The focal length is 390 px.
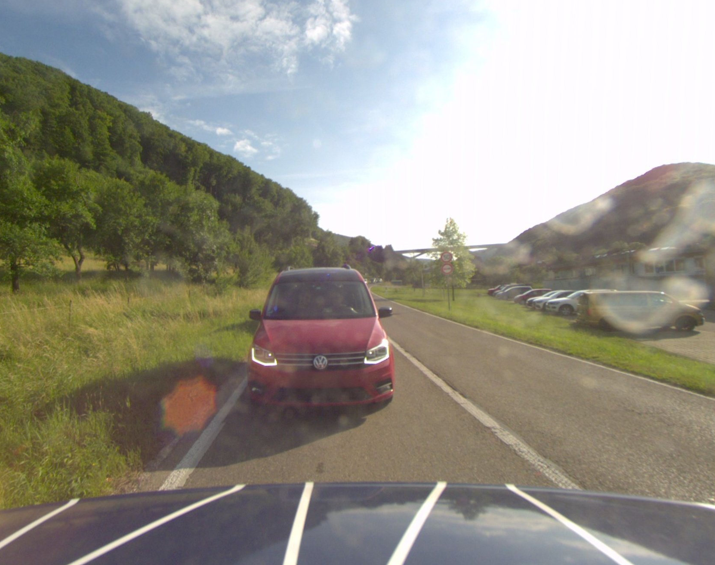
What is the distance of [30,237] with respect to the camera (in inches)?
620

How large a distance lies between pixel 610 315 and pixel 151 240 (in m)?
26.4

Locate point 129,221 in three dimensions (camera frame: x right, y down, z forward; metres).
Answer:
(-13.86, -3.66, 22.12)

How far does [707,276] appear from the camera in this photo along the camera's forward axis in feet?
117

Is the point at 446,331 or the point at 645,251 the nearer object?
the point at 446,331

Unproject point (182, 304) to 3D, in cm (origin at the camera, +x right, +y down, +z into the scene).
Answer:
(-852, 106, 1792)

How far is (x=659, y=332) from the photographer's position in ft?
68.0

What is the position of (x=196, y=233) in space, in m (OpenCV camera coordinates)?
(-9.74, -2.93, 22.41)

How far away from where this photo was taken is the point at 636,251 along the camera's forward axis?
51.1 meters

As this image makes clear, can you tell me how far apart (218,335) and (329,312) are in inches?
227

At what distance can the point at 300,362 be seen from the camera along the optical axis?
4.14 metres

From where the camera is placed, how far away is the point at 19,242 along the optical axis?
1520cm

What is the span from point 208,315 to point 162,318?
173 centimetres

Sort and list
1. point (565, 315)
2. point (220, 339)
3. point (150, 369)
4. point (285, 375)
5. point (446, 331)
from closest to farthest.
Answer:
point (285, 375)
point (150, 369)
point (220, 339)
point (446, 331)
point (565, 315)

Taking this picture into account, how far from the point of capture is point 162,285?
2506cm

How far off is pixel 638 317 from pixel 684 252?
39443 millimetres

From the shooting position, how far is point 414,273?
5958 cm

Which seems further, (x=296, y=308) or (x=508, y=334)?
(x=508, y=334)

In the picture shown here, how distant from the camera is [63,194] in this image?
775 inches

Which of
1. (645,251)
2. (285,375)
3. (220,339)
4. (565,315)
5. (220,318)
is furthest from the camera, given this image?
(645,251)

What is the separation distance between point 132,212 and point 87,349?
16.3 meters

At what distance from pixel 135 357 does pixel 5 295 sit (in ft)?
41.0

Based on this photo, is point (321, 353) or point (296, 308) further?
point (296, 308)
